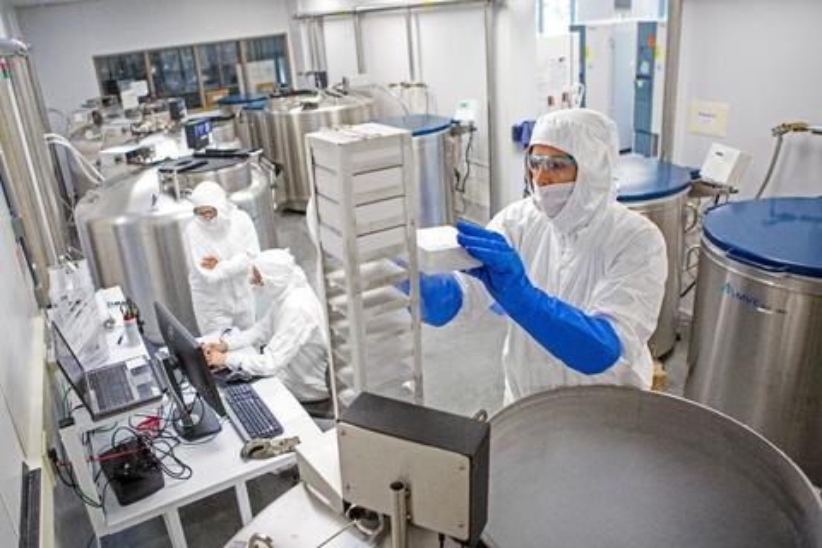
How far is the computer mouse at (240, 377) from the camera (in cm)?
236.7
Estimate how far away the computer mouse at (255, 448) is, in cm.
194.2
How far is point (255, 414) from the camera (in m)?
2.135
